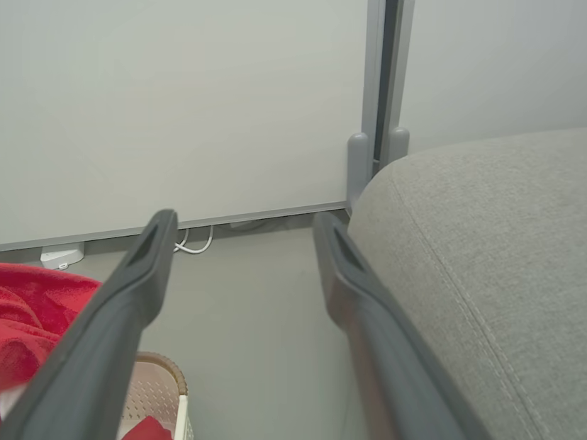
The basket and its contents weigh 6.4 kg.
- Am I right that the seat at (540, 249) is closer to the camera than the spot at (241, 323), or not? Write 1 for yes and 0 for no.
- 1
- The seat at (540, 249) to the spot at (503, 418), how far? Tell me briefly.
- That's roughly 0.119 m.
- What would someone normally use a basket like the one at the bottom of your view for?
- It is normally used for holding or carrying things.
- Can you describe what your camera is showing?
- Two gripper fingers reach over a grey floor, with red fabric and a light-coloured basket on the left, a grey upholstered piece of furniture on the right, and white panels behind.
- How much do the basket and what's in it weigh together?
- Together they weigh 6.4 kg.
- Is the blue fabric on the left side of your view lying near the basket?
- The fabric near the basket is red, not blue.
